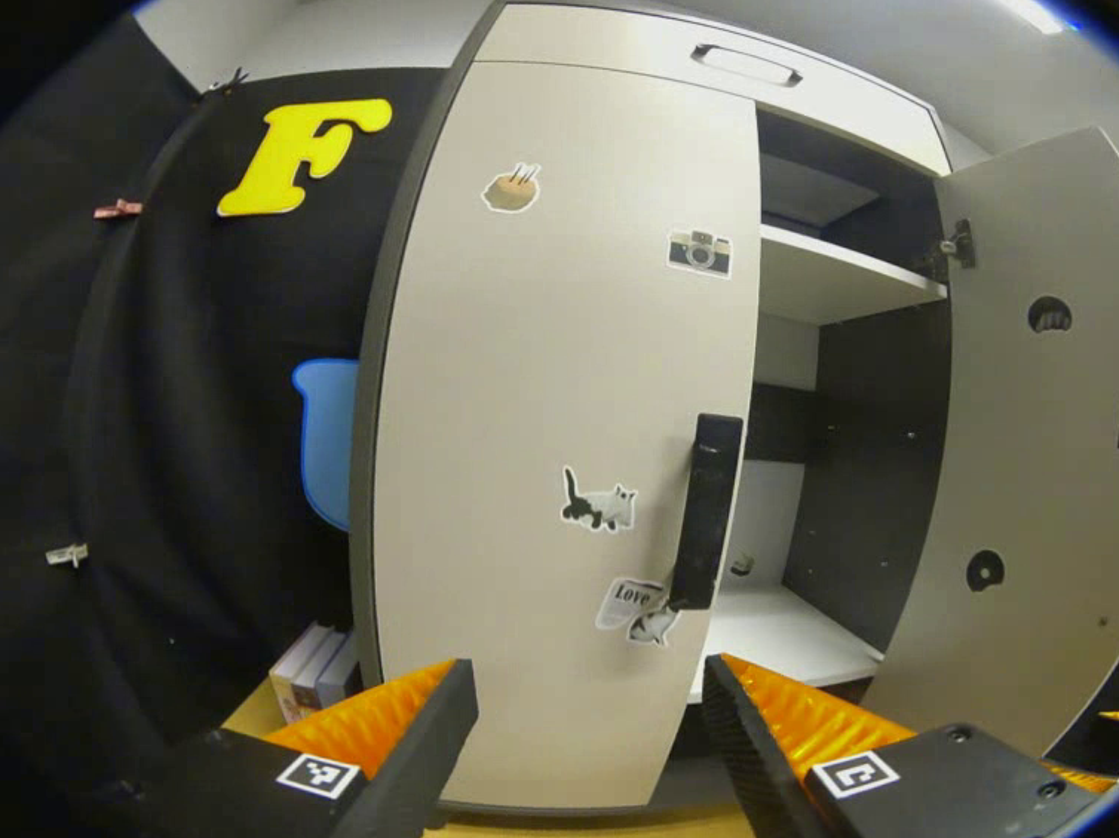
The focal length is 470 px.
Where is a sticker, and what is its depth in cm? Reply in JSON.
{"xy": [600, 512], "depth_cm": 31.1}
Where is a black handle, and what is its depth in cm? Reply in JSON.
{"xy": [719, 430], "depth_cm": 27.5}
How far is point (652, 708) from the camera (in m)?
0.335
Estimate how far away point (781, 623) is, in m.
0.515
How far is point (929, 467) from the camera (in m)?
0.399
